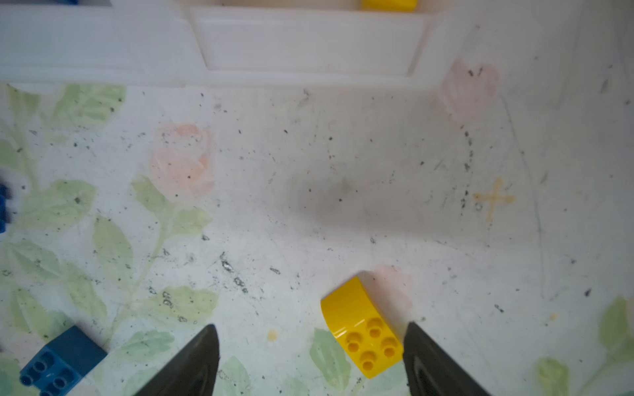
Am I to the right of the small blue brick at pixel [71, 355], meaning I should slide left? yes
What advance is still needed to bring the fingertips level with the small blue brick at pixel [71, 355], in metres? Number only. 0.033
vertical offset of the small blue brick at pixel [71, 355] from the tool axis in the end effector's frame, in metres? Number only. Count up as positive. -0.072
